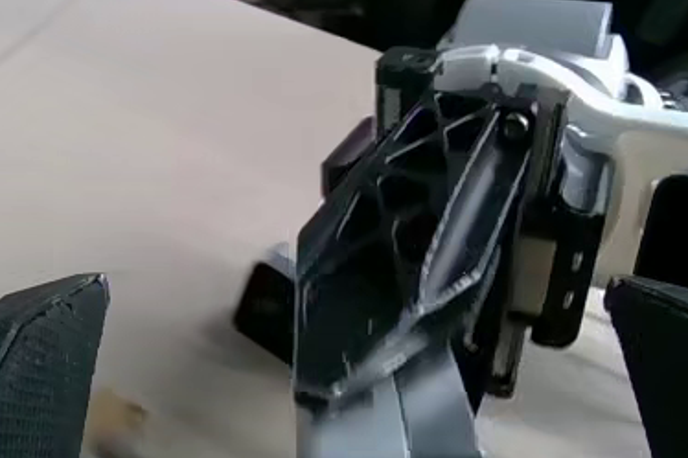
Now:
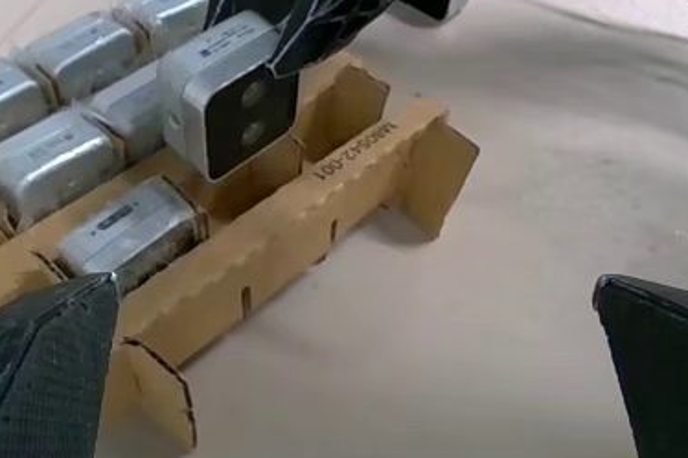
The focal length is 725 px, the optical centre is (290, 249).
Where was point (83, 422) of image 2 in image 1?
on the gripper
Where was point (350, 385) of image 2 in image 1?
out of view
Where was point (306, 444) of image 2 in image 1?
out of view
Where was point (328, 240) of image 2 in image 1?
out of view
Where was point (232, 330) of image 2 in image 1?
out of view
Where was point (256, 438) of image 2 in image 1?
out of view
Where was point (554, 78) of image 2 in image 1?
out of view
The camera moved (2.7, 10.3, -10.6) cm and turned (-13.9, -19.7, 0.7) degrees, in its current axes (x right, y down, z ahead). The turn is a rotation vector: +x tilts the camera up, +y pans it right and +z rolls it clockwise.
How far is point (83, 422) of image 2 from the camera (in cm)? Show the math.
Same point in image 1: it moves with the camera, so can't triangulate
Depth ≈ 8.9 cm
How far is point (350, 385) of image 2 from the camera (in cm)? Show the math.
Same point in image 1: out of view, so can't triangulate
Depth ≈ 24.1 cm
